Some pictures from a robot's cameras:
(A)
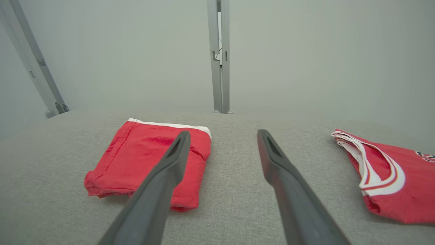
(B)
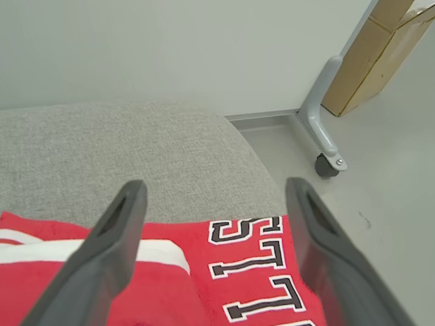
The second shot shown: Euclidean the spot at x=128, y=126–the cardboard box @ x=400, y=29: 31 inches
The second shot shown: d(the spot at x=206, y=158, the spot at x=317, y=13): 19 inches
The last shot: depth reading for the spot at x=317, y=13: 27 inches
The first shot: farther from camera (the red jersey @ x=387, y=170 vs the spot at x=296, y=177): the red jersey @ x=387, y=170
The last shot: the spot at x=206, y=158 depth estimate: 13 inches
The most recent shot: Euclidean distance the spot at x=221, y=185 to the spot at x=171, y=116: 4 inches
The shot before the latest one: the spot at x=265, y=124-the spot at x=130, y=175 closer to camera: the spot at x=130, y=175
